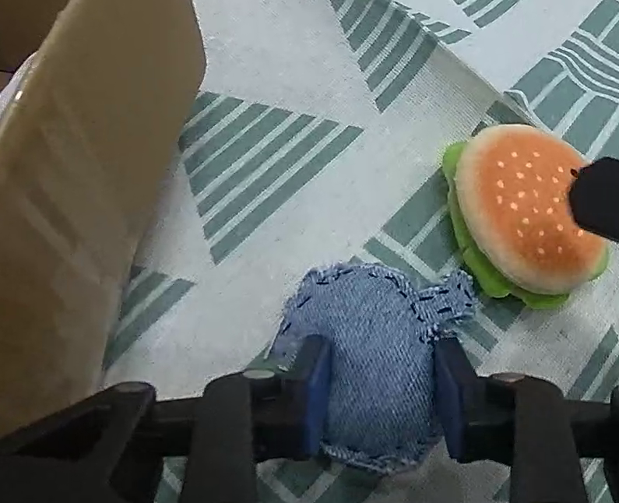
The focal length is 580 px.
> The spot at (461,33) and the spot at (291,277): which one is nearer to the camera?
The spot at (291,277).
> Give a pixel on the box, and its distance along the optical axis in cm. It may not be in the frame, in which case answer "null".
(80,130), 11.4 cm
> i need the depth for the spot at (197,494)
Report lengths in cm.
7.0 cm.
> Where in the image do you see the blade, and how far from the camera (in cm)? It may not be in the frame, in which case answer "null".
null
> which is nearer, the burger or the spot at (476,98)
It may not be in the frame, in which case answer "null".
The burger.
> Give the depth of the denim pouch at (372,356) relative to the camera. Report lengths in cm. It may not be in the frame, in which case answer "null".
14.3 cm.
